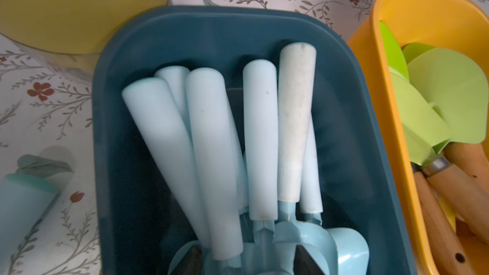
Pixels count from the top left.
Operator: Report the distance the blue storage box located at (x=216, y=37) lies ahead of the fingertips along the gripper's heading. Measure in cm. A rough figure will do.
Robot: around 8 cm
Operator: Which side would I find the blue storage box located at (x=216, y=37) on relative to my fingers, left or right?
Robot: left
Operator: Up or down in the image to point at the blue storage box located at (x=216, y=37)?
Robot: up
